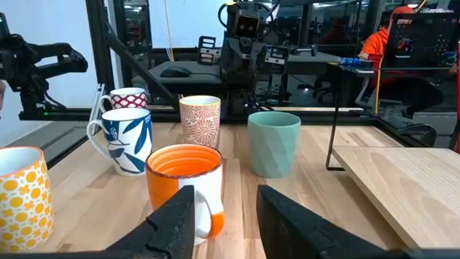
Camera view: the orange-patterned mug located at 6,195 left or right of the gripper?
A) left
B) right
A)

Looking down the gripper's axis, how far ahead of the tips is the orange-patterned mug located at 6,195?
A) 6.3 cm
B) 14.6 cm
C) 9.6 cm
B)

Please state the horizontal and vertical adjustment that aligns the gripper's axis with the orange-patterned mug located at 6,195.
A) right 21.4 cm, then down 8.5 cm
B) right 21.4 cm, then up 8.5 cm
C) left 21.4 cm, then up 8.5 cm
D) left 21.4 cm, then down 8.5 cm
D)

